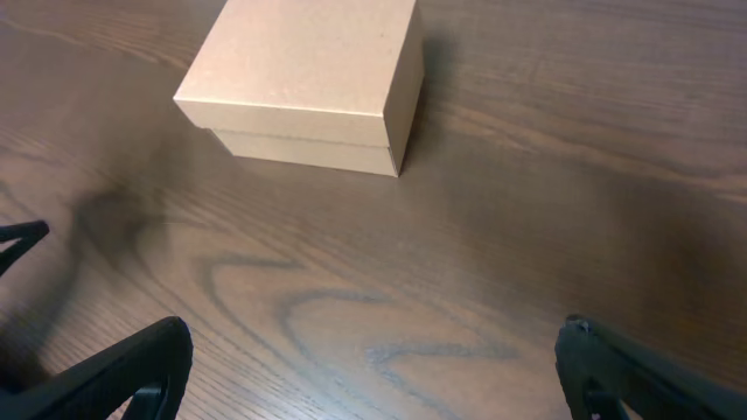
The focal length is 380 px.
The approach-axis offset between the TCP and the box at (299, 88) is 24.2 centimetres.
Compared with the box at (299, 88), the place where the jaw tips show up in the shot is lower.
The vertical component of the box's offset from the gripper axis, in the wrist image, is 3.3 centimetres up.
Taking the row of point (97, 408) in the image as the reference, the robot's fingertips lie above it.
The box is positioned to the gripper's left.
